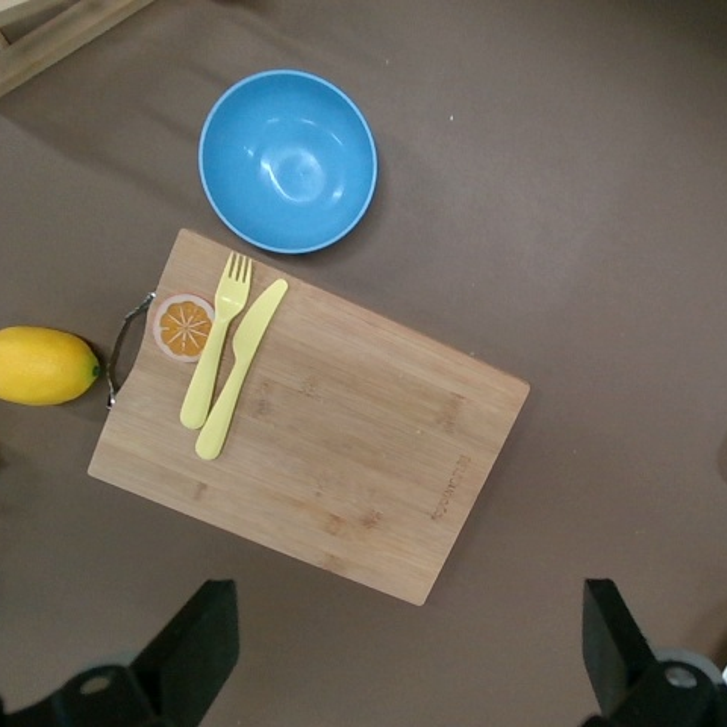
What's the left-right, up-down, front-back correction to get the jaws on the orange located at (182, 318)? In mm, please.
Left by 219 millimeters; up by 76 millimeters; forward by 345 millimeters
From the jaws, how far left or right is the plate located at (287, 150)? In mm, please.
Left by 124 millimeters
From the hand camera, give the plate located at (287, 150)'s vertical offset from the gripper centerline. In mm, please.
Up by 215 millimeters
